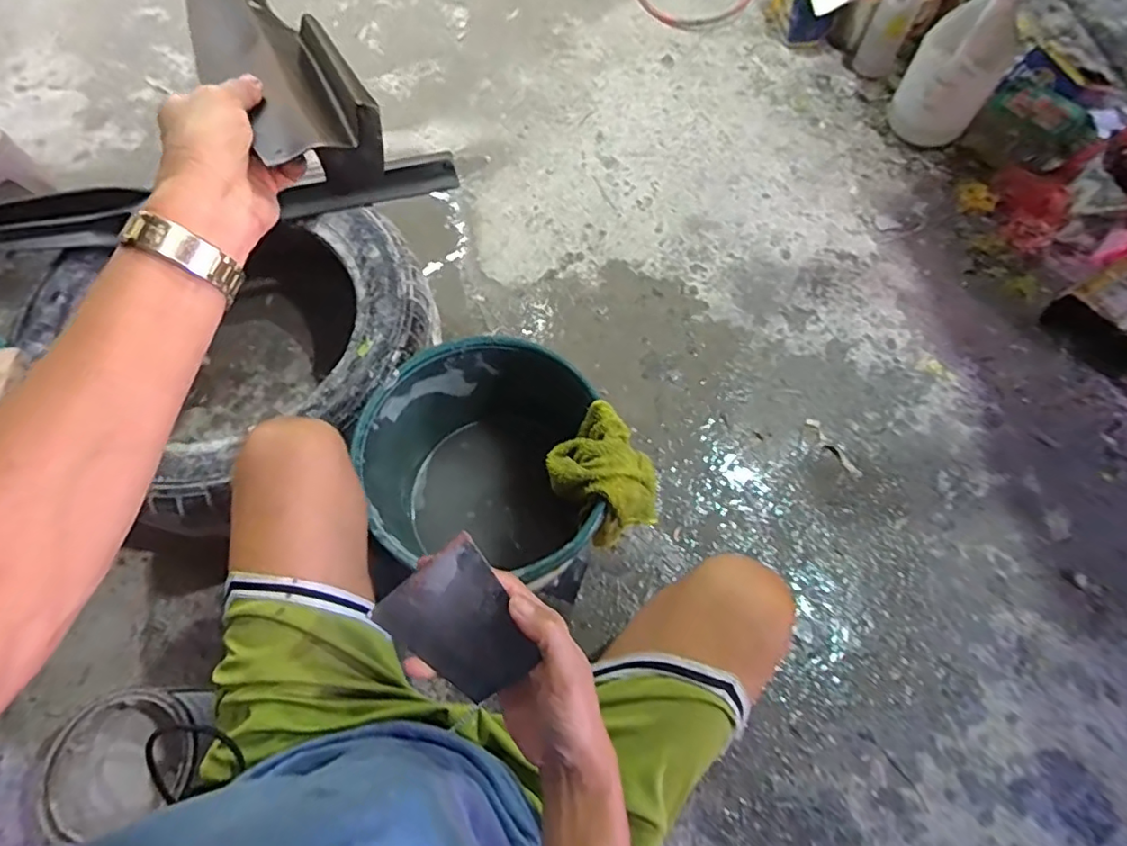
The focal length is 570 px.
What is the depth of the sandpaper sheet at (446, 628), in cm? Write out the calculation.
Edges: (418, 569), (517, 683)
Physical size ≈ 10.0 cm
Size in pixels = √((517 − 418)² + (683 − 569)²) = 151 px
Depth = focal length × physical size / size in pixels = 570 × 10.0 / 151 = 37.7 cm
